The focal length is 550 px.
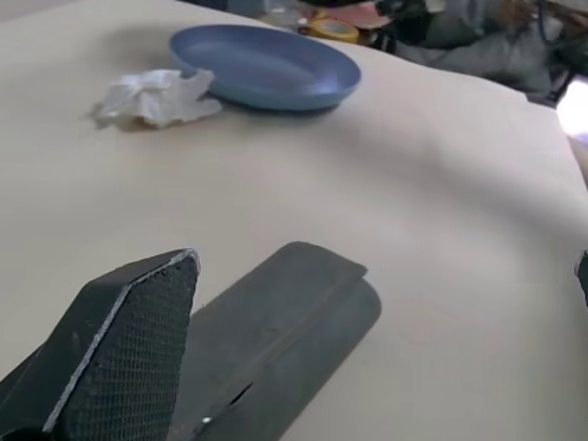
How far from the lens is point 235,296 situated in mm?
245

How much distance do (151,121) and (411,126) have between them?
0.808ft

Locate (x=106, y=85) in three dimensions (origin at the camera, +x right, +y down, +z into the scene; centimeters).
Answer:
(-17.0, -12.4, 51.1)

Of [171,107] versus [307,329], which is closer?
[307,329]

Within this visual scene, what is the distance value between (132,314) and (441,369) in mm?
232

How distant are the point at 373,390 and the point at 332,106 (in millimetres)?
349

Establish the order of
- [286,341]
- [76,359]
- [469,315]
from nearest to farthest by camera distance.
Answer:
[76,359]
[286,341]
[469,315]

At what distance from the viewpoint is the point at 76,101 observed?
47.8 cm

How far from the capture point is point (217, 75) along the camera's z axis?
0.56 m

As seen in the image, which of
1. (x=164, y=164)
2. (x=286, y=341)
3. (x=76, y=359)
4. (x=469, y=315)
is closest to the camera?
(x=76, y=359)

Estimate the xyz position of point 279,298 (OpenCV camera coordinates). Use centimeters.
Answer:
(-0.6, 3.5, 24.6)

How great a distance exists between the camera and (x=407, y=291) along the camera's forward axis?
0.32 meters

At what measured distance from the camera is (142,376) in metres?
0.08

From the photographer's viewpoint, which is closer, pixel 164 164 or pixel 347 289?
pixel 347 289

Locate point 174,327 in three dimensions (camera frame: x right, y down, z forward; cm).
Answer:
(-1.9, 1.8, 9.2)

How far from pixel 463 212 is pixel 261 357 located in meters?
0.25

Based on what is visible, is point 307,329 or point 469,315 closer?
point 307,329

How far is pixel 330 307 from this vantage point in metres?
0.26

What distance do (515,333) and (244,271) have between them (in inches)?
6.30

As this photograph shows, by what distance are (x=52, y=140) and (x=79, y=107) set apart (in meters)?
0.06

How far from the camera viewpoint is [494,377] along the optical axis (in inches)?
10.84

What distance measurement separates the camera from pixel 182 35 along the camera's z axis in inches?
23.89

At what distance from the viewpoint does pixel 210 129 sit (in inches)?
18.41
